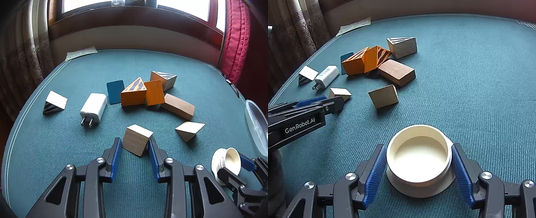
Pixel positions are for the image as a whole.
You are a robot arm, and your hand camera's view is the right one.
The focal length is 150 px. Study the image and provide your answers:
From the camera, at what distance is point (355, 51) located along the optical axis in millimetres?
331

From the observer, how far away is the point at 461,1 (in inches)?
15.68

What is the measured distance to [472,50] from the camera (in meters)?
0.230

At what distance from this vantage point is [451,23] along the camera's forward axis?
338mm

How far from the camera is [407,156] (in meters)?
0.118

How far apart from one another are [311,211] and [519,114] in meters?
0.194

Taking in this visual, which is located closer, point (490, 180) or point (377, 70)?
point (490, 180)

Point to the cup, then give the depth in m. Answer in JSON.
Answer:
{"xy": [420, 160], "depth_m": 0.114}

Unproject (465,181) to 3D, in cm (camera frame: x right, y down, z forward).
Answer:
(3.4, 4.0, 7.1)

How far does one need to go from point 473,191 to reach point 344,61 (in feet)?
0.836

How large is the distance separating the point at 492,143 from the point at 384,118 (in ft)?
0.388

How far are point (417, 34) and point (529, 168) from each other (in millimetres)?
336

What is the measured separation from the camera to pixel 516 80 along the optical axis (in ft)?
0.527

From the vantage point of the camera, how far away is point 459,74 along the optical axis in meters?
0.193

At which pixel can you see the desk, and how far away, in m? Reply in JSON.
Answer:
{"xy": [492, 83], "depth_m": 0.169}

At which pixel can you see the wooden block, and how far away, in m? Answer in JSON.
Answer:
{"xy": [340, 94], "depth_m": 0.198}

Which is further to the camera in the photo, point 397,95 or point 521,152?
point 397,95

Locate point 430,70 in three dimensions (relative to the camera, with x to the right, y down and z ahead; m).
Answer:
(0.041, -0.057, 0.214)

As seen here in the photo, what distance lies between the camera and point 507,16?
355 millimetres

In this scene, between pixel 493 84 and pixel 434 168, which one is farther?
pixel 493 84
